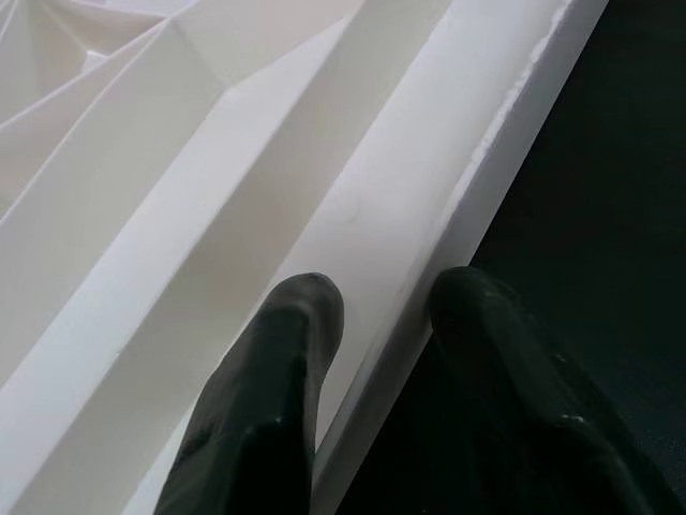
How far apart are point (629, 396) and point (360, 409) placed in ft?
0.202

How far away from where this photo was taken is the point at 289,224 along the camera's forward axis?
0.444ft

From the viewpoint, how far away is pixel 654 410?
0.308ft

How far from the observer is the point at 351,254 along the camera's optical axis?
0.123m

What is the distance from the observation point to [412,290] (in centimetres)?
9.5

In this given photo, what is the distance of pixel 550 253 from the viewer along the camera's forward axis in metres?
0.110

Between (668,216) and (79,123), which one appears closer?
(668,216)

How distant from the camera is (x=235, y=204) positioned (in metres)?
0.131

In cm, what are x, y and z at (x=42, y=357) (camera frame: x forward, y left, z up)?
(15.3, 10.8, -3.6)

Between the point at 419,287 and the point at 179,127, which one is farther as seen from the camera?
the point at 179,127

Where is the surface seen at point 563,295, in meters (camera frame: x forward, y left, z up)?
(0.106, -0.053, -0.010)

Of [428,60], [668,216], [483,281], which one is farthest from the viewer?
[428,60]

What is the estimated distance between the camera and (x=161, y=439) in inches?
4.49

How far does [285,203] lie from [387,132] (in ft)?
0.131

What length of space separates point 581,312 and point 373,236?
2.19 inches

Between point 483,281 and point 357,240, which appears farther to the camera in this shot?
point 357,240

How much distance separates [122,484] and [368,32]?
0.496 feet

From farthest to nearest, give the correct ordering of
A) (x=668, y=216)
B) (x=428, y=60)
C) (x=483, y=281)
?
(x=428, y=60) → (x=668, y=216) → (x=483, y=281)

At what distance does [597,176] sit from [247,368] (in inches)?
4.04

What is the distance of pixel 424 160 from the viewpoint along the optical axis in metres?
0.127

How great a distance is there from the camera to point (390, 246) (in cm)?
11.5

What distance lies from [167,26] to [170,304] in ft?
0.379

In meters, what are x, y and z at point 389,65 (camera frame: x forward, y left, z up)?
(0.145, -0.014, 0.064)
